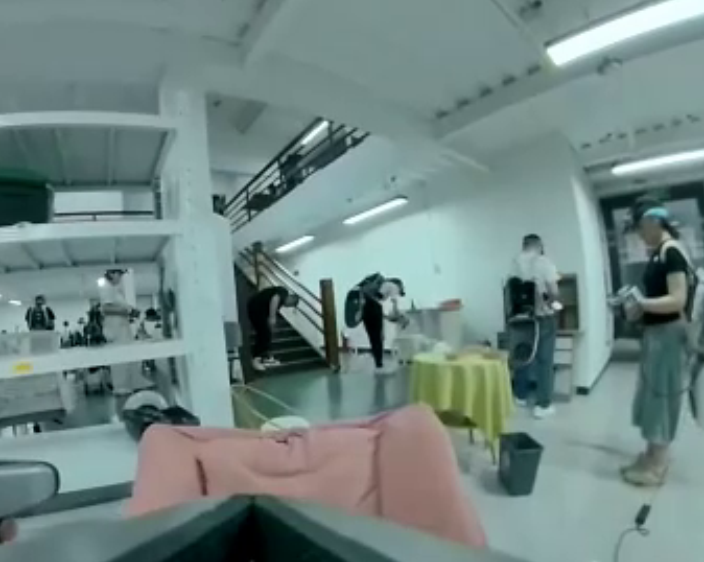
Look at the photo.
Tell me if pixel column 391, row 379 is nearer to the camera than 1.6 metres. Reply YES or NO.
NO
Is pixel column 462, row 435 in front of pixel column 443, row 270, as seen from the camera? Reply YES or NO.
YES
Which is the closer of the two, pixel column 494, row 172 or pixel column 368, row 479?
Pixel column 368, row 479
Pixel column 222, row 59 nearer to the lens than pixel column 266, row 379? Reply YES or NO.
YES
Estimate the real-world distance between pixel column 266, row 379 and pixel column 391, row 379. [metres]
1.50 metres
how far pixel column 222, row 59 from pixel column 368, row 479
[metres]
2.30 metres
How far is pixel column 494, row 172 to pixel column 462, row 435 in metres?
3.09 metres
